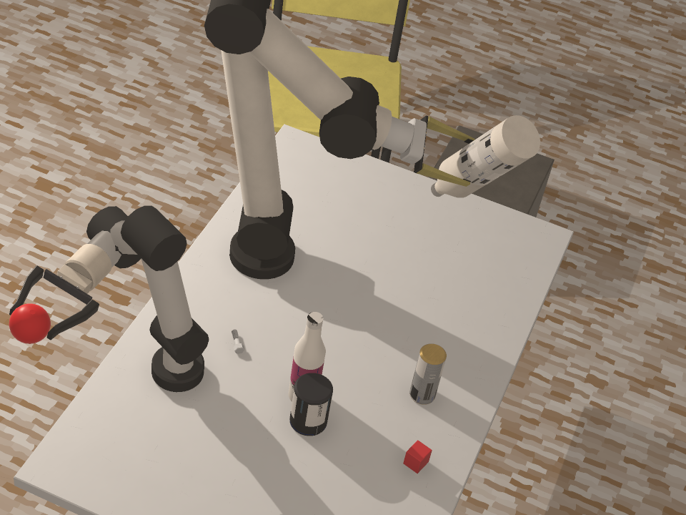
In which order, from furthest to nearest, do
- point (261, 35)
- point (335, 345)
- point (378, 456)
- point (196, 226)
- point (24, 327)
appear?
point (196, 226) → point (335, 345) → point (378, 456) → point (261, 35) → point (24, 327)

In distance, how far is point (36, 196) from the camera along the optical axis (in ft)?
13.100

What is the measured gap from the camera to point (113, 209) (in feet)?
7.394

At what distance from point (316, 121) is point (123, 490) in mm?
1689

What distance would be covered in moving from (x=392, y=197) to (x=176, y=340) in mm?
776

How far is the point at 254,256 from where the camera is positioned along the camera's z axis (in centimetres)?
264.4

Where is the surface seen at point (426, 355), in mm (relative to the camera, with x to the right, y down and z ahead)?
(163, 191, 2406)

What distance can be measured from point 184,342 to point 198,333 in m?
0.033

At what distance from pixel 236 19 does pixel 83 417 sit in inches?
31.73

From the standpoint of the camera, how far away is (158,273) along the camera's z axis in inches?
85.84

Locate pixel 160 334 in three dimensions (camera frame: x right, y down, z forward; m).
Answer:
(-0.349, 0.147, 2.368)

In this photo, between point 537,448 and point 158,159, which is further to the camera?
point 158,159

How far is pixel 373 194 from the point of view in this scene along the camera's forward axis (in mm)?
2914

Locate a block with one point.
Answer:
(417,456)

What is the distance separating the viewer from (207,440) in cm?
236.8

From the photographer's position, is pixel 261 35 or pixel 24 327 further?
pixel 261 35

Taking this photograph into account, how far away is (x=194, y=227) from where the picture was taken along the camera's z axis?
3979mm

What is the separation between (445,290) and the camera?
2.724 metres
